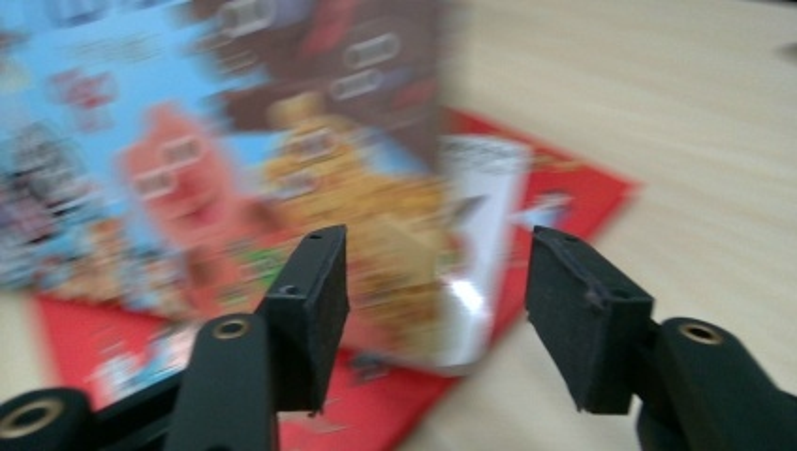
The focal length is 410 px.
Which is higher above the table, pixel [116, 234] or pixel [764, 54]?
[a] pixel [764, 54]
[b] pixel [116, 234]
[b] pixel [116, 234]
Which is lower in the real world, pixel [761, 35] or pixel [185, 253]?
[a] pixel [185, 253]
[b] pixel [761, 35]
[b] pixel [761, 35]
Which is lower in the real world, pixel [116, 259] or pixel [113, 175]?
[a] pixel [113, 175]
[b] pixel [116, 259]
[b] pixel [116, 259]
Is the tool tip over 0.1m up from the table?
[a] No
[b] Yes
[a] No
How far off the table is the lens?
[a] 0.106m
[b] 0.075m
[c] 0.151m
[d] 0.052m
[c] 0.151m
